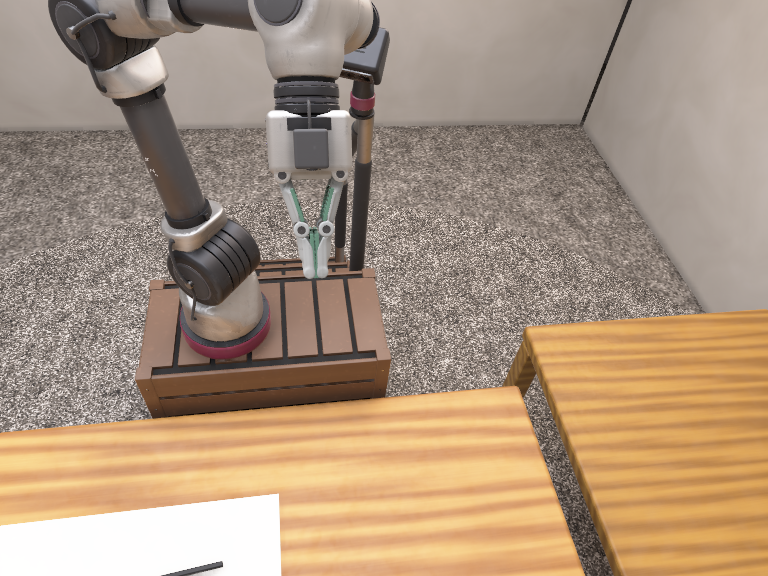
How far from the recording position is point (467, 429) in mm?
1190

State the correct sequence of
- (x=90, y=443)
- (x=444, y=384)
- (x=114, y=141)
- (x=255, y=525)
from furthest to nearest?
1. (x=114, y=141)
2. (x=444, y=384)
3. (x=90, y=443)
4. (x=255, y=525)

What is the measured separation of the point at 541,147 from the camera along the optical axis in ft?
10.683

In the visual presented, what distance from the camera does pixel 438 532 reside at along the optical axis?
3.431ft

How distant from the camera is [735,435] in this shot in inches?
60.38

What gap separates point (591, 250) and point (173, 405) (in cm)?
214.0

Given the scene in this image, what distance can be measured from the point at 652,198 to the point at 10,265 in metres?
2.946

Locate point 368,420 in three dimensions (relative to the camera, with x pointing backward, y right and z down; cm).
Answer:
(-118.6, -3.2, 27.7)

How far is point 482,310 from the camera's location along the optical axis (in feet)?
7.880

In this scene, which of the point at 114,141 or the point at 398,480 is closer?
the point at 398,480

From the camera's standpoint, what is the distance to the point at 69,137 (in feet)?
9.704

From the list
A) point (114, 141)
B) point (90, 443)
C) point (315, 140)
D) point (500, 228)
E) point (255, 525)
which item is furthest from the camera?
point (114, 141)

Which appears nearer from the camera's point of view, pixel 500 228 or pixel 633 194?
pixel 500 228

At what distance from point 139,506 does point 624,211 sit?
2.660 meters

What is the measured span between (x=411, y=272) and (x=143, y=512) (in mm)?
1661

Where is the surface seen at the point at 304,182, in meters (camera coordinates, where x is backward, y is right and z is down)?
(-2.871, -0.403, -0.535)

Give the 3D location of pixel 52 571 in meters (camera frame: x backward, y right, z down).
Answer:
(-0.949, -0.556, 0.475)

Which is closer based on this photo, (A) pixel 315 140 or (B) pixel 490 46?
(A) pixel 315 140

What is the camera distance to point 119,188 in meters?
2.726

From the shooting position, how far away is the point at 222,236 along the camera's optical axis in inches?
39.50

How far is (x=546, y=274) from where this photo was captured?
2576 mm

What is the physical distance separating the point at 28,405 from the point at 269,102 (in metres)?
1.883

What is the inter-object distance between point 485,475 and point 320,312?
47.8cm
